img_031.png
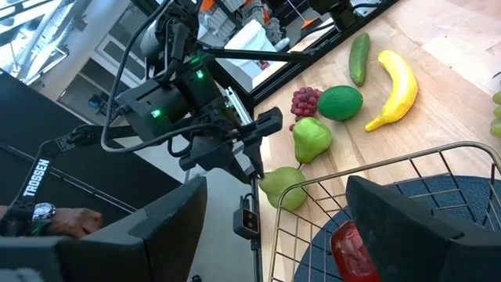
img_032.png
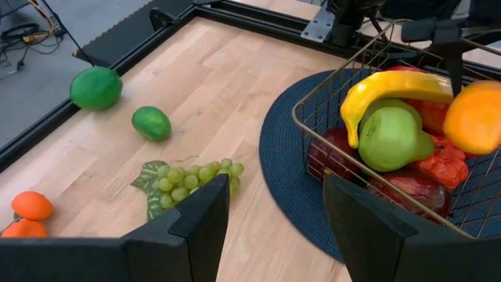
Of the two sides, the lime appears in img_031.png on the right.
